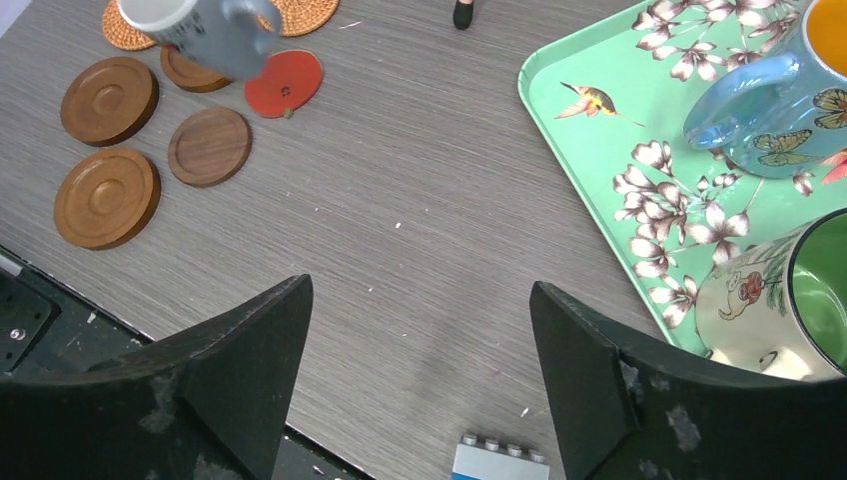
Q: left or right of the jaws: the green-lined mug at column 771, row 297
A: right
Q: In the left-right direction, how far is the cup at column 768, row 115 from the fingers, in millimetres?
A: right 238 millimetres
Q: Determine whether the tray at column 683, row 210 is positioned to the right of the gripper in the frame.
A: yep
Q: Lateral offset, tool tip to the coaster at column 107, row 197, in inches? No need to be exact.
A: left 13 inches
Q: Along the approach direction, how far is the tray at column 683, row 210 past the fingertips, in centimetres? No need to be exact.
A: approx. 16 centimetres
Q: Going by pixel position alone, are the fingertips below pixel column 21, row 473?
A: nope
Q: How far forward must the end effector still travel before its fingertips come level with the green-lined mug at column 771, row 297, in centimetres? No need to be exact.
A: approx. 4 centimetres
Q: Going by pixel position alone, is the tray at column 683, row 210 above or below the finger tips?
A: above
